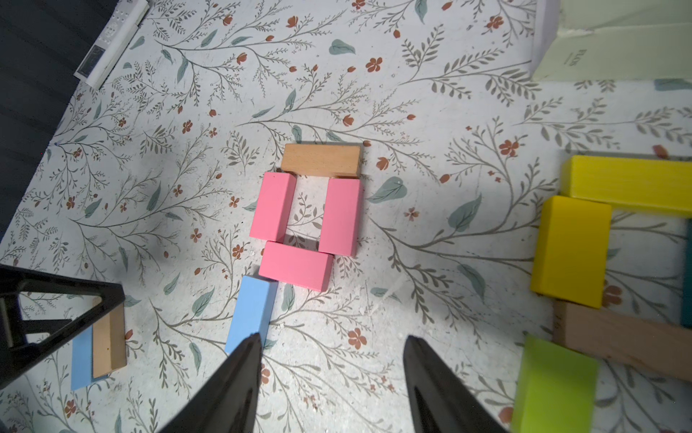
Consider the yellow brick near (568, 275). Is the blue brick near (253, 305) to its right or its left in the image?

Left.

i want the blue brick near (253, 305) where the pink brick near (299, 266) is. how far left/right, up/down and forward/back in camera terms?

Right 4.0 cm, up 3.2 cm, back 0.4 cm.

